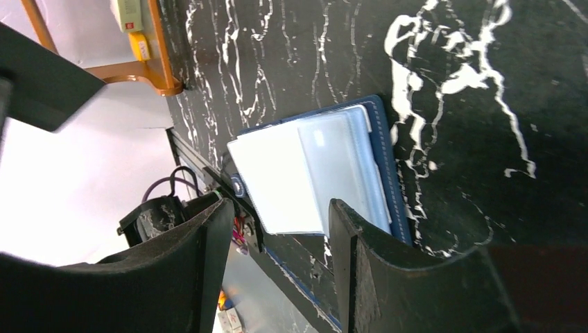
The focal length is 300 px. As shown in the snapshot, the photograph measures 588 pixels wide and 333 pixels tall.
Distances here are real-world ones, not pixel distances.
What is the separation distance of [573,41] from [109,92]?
693 mm

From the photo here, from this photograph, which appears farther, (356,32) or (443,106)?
(356,32)

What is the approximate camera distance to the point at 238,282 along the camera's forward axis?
65.1cm

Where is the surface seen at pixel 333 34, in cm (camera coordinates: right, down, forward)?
(2.4, -8.1, 18.0)

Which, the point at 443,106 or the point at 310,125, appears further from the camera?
the point at 310,125

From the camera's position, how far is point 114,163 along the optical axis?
2.165 ft

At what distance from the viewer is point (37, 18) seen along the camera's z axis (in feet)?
1.224

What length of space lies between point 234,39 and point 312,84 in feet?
0.392

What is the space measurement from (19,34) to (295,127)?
16.3cm

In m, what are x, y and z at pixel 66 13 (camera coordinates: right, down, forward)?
(-0.404, -0.277, 0.528)

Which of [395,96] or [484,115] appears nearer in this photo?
[484,115]

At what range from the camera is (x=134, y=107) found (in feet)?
2.091

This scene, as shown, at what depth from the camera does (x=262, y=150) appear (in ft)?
0.810

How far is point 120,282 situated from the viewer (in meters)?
0.052

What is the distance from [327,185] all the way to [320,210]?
1.13 inches

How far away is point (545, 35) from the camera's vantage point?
3.97 inches

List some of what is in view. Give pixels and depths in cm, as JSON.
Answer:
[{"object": "navy card holder", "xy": [385, 159], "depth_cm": 17.2}]

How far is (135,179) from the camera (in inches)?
27.53
